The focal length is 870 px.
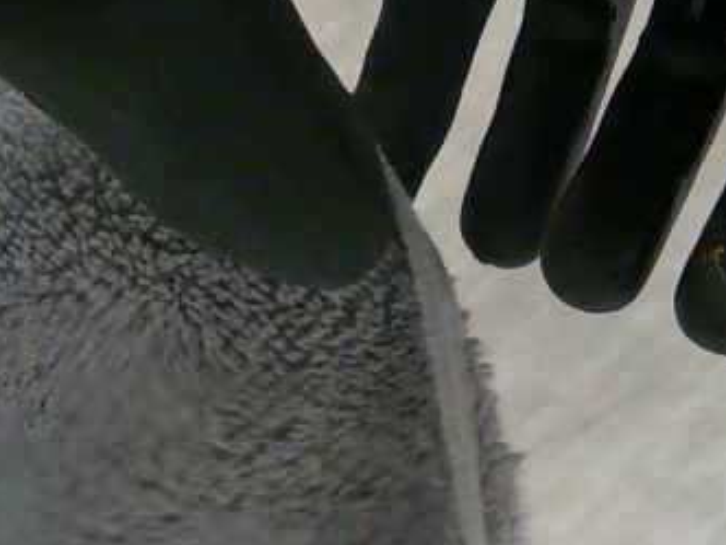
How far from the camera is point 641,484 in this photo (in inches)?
24.18

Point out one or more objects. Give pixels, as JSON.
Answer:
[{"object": "towel", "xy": [62, 515]}]

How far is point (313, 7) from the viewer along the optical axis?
31.21 inches

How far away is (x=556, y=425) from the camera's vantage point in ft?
2.13

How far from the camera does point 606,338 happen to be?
640 millimetres

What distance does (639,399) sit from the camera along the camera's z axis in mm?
623

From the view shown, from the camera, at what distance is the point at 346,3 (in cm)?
77.8

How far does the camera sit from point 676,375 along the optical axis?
2.012 feet
